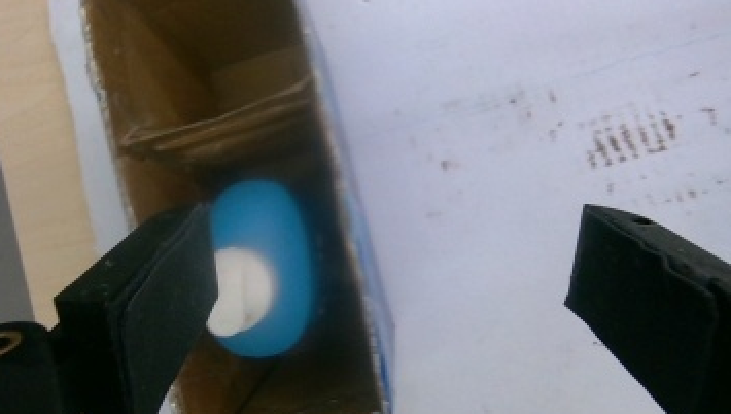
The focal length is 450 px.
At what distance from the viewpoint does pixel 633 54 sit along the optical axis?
1.196 feet

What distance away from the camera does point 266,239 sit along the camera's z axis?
0.194 m

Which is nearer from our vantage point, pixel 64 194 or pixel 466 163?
pixel 466 163

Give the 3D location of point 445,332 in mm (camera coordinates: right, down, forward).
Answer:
(64, 101, 364)

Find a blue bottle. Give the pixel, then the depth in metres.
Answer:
(258, 264), 0.177 metres

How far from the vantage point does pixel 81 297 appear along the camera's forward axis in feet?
0.203

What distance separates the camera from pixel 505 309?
364 mm

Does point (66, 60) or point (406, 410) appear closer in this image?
point (406, 410)

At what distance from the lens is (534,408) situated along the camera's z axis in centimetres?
36.2

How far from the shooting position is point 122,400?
2.55 inches

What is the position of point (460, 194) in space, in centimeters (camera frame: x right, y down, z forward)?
(7.6, -1.0, 36.6)

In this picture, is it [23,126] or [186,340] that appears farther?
[23,126]

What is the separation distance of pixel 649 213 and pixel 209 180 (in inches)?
13.32

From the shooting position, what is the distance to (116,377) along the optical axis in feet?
0.209

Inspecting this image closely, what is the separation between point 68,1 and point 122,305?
1.479 feet

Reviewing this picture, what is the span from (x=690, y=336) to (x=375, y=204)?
11.86 inches

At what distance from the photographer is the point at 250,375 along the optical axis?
28.6cm

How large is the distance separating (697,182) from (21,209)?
0.581 meters
